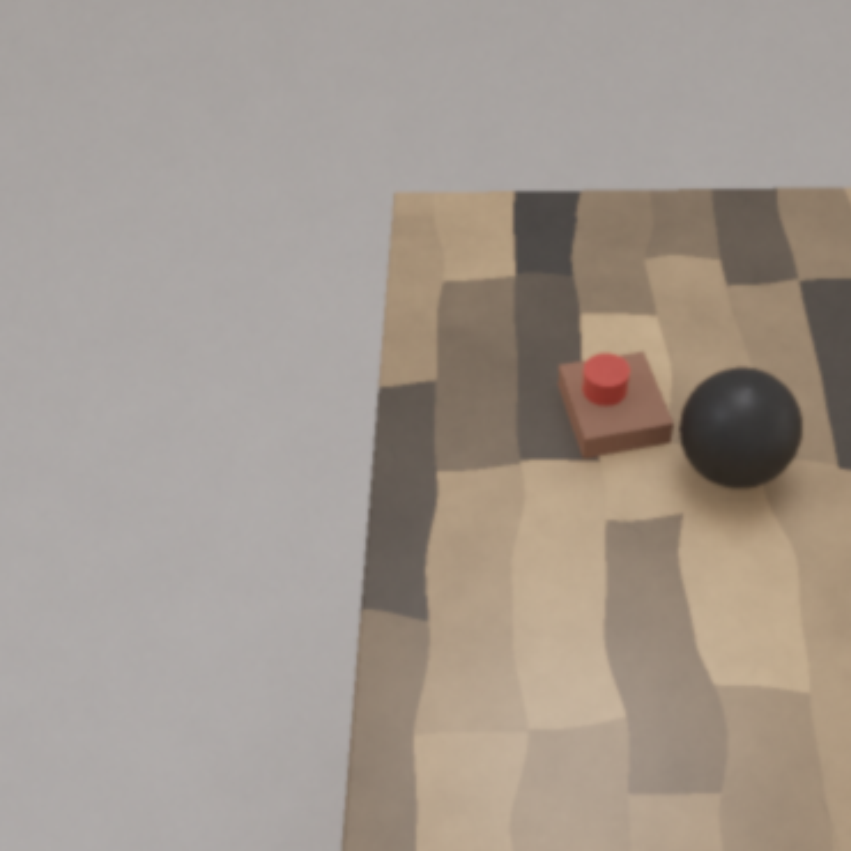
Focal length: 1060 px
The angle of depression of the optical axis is 49°.
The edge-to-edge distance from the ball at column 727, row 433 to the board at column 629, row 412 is 7 mm.
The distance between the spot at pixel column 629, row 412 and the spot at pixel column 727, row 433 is 76 mm.
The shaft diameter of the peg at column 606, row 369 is 27 mm.
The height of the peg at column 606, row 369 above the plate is 17 mm.
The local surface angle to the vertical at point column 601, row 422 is 89°.
